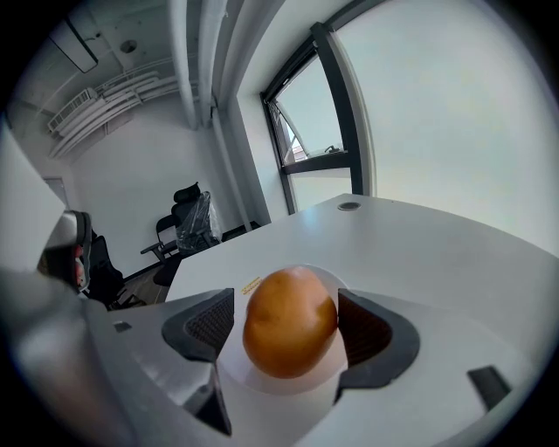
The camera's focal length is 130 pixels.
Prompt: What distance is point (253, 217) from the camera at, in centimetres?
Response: Estimated at 234.0 centimetres.

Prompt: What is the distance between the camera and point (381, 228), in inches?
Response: That's 8.9 inches.

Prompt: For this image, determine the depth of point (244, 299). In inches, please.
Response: It's about 6.4 inches away.

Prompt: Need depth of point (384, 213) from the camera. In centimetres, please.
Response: 27.2 centimetres or so.

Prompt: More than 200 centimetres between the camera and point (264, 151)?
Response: No

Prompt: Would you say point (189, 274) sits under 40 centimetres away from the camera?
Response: Yes

